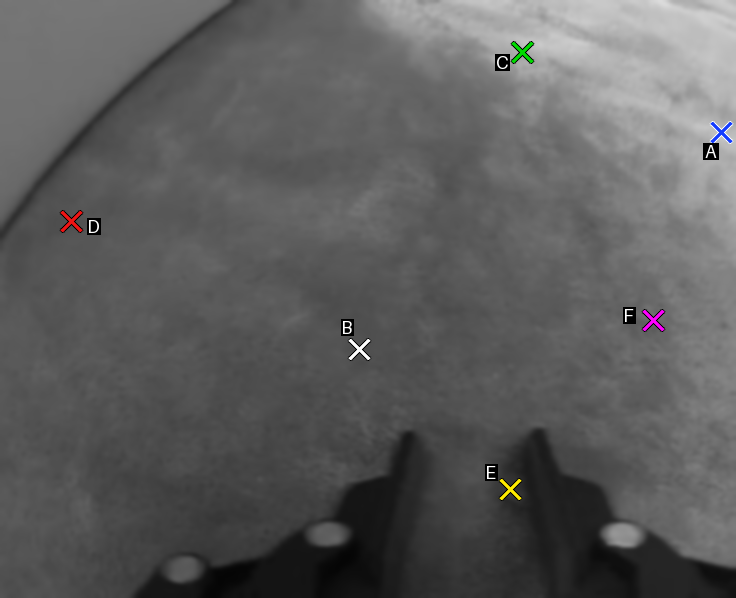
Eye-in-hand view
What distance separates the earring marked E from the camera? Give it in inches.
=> roughly 4.1 inches
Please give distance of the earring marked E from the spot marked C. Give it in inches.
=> roughly 6.6 inches
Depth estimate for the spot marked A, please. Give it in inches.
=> roughly 6.7 inches
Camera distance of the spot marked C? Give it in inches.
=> roughly 6.8 inches
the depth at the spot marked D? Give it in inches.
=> roughly 4.7 inches
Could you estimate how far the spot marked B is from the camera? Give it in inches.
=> roughly 4.5 inches
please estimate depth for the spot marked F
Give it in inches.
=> roughly 5.0 inches
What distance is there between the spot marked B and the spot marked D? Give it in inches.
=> roughly 3.7 inches
